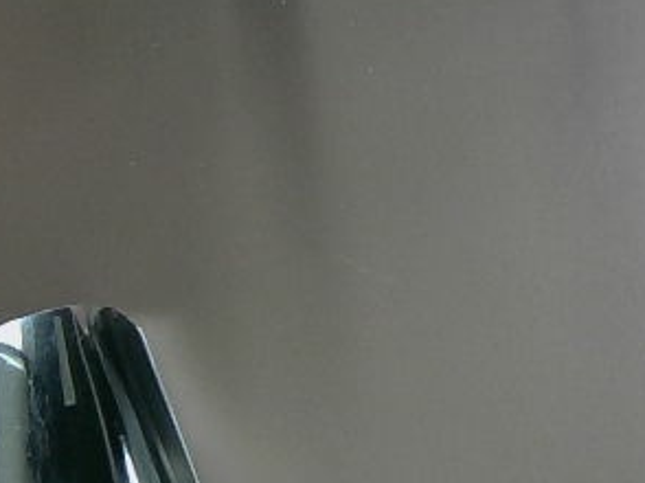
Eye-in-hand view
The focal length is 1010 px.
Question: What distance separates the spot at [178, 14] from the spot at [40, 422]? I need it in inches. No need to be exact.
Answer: 6 inches or so.

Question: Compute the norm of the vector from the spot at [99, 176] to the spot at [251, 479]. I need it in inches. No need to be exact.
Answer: It's about 5 inches.

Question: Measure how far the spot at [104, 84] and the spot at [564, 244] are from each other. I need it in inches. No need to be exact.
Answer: Roughly 7 inches in a straight line.

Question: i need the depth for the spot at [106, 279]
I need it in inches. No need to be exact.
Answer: Roughly 15 inches.

